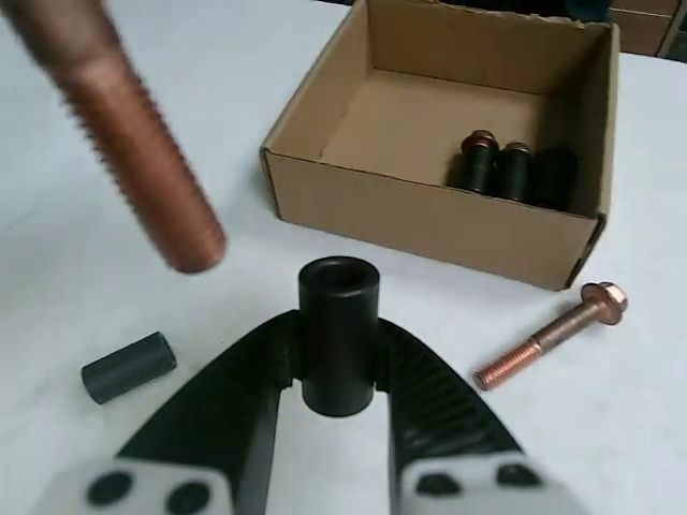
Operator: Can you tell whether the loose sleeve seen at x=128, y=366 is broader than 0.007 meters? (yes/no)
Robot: yes
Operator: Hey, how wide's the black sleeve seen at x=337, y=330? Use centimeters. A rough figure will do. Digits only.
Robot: 2
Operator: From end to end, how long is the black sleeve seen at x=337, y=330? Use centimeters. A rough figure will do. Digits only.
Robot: 4
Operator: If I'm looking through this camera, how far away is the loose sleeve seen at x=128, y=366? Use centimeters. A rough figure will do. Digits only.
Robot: 20
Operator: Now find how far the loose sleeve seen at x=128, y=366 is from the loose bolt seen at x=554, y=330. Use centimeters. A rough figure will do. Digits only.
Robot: 18
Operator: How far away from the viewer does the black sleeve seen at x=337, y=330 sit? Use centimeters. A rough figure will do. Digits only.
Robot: 12
